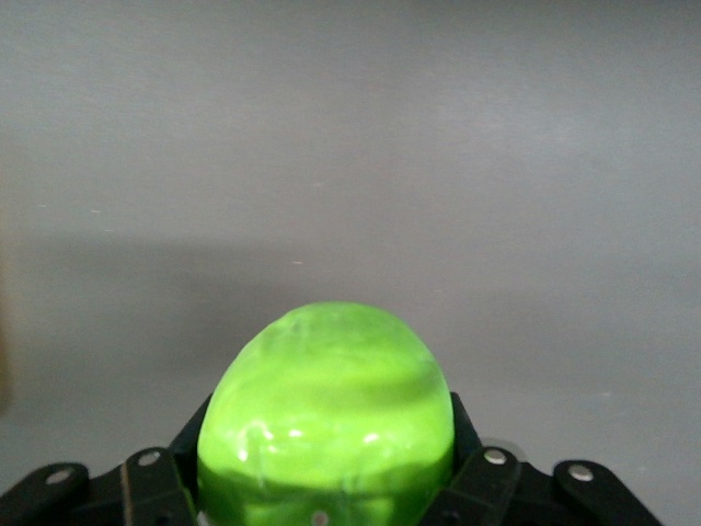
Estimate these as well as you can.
### Compute the depth of the apple at column 328, row 416 in camera coordinates.
Options: 2.8 centimeters | 11.7 centimeters | 5.7 centimeters | 23.7 centimeters
11.7 centimeters

### How far is the spot at column 424, row 61 from me, looking through this camera?
Options: 30.6 centimeters | 55.0 centimeters
30.6 centimeters

### What depth would a depth sensor at the camera report for the spot at column 475, row 175?
Options: 32.5 centimeters | 16.0 centimeters
32.5 centimeters

### What distance separates the spot at column 559, row 254 from the apple at column 328, row 416?
Options: 15.8 centimeters | 94.0 centimeters | 51.9 centimeters | 28.6 centimeters
28.6 centimeters

### What's the z-distance of the spot at column 493, row 195 from the camera?
Options: 32.9 centimeters | 64.3 centimeters
32.9 centimeters

### From the camera, how far is the spot at column 388, row 361?
Options: 6.6 centimeters | 13.4 centimeters
13.4 centimeters

### Give me the range from the camera to the spot at column 307, row 16.
Options: 30.0 centimeters | 65.9 centimeters
30.0 centimeters

